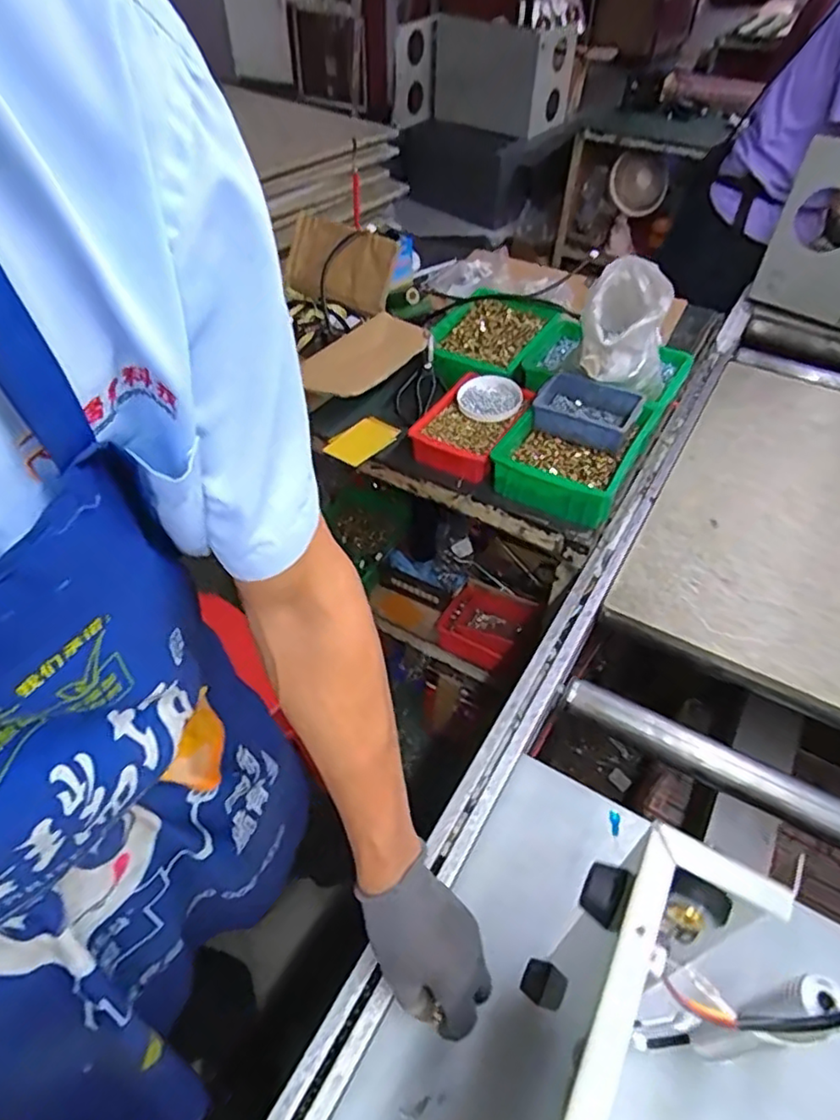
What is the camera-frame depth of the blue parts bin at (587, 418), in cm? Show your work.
Opposite edges: (536, 395), (631, 427)
True span across the view ≈ 15.3 cm
Span in pixels = sqrt((631 - 536)^2 + (427 - 395)^2) = 100 px
Focal length ≈ 640 px
Distance = focal length * true span / span in pixels = 640 * 15.3 / 100 = 97.9 cm
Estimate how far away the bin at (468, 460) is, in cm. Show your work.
Opposite edges: (475, 373), (421, 465)
True span across the view ≈ 16.7 cm
Span in pixels = sqrt((475 - 421)^2 + (465 - 373)^2) = 107 px
Distance = focal length * true span / span in pixels = 640 * 16.7 / 107 = 99.9 cm
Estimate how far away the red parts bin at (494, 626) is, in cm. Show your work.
Opposite edges: (504, 591), (458, 658)
True span across the view ≈ 15.8 cm
Span in pixels = sqrt((504 - 458)^2 + (658 - 591)^2) = 81 px
Distance = focal length * true span / span in pixels = 640 * 15.8 / 81 = 124.8 cm
